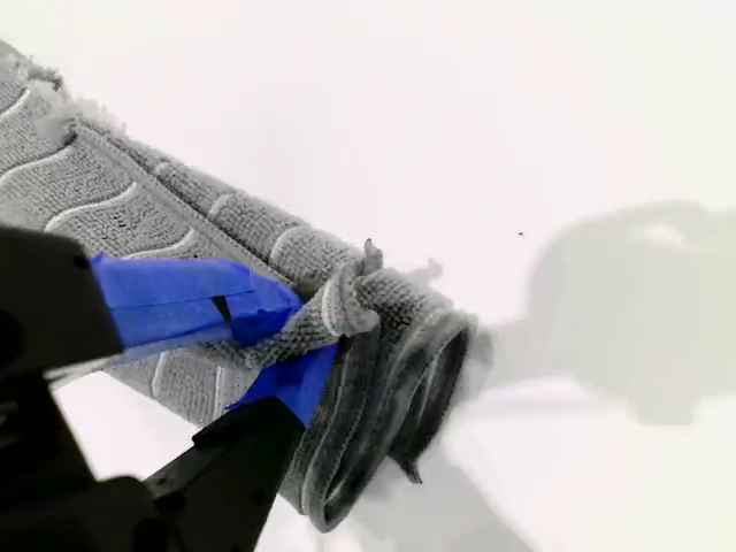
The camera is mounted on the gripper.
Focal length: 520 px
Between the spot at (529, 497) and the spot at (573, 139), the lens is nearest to the spot at (573, 139).
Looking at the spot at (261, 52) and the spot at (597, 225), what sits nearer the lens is the spot at (597, 225).
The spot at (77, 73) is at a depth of 19.5 centimeters.
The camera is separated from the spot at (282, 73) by 16.5 centimeters.
